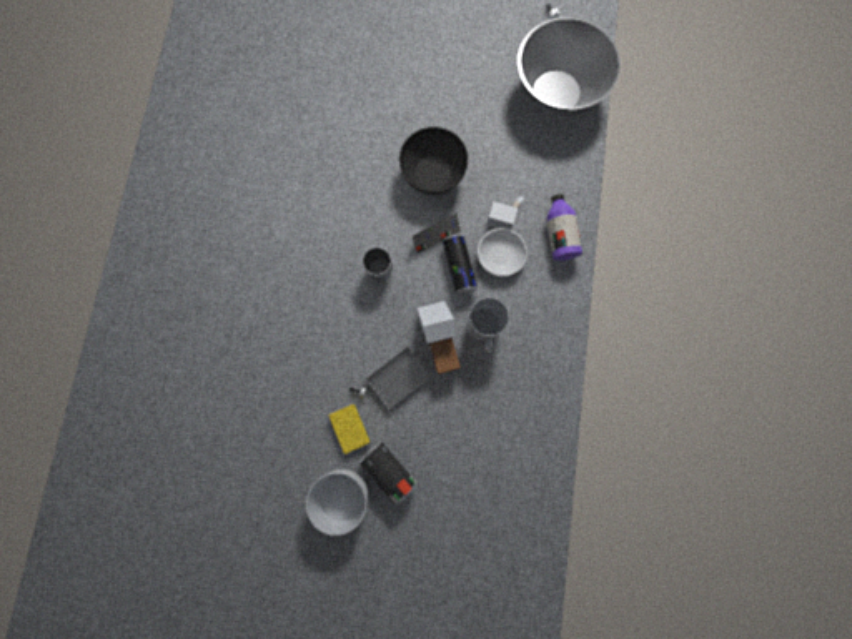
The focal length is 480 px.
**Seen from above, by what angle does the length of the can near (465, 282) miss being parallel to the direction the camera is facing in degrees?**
approximately 13°

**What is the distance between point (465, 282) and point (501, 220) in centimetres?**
approximately 17.2 centimeters

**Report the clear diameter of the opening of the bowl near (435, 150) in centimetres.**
approximately 15.8 centimeters

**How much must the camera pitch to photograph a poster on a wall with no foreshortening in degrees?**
approximately 80°

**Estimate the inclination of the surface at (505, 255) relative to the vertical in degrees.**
approximately 88°

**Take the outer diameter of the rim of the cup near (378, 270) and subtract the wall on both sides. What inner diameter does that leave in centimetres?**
approximately 6.2 centimeters

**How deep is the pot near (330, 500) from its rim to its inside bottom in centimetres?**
approximately 7.7 centimeters

